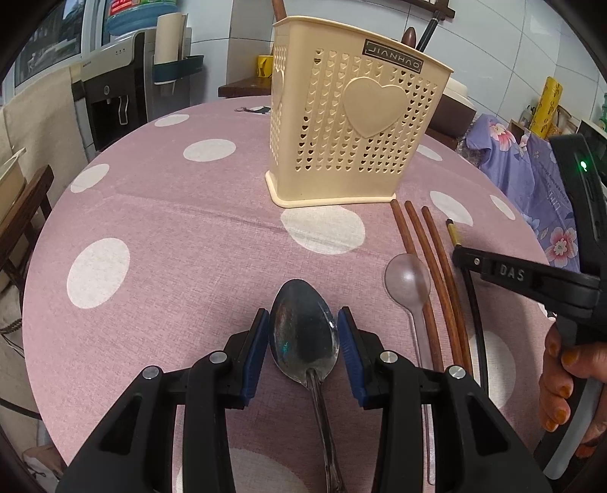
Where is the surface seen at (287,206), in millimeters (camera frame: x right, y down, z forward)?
(-14, -41, 197)

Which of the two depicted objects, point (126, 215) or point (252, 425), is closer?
point (252, 425)

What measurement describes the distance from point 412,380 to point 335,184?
0.557 ft

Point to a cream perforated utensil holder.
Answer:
(352, 113)

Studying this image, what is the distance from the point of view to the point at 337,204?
211mm

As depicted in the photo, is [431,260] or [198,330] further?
[431,260]

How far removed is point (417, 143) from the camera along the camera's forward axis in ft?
0.584

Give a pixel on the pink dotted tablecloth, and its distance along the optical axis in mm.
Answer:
(170, 242), 157 mm

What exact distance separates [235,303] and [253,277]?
0.074 ft

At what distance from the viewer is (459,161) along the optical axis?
39.8cm

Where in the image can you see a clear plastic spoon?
[408, 280]

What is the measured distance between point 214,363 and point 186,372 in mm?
13

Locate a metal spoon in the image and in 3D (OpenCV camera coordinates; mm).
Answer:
(303,330), at (0, 35, 105)

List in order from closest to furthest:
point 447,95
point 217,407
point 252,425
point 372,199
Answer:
point 217,407 < point 252,425 < point 372,199 < point 447,95

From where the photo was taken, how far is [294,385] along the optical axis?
0.109 metres

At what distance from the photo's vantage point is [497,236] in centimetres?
23.5

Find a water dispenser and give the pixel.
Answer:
(113,99)

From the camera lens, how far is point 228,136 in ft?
0.943

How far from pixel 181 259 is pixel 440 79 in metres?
0.245

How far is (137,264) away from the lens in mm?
140

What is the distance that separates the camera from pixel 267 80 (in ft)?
2.274

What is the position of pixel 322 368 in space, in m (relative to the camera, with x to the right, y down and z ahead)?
(0.009, 0.055, 0.102)
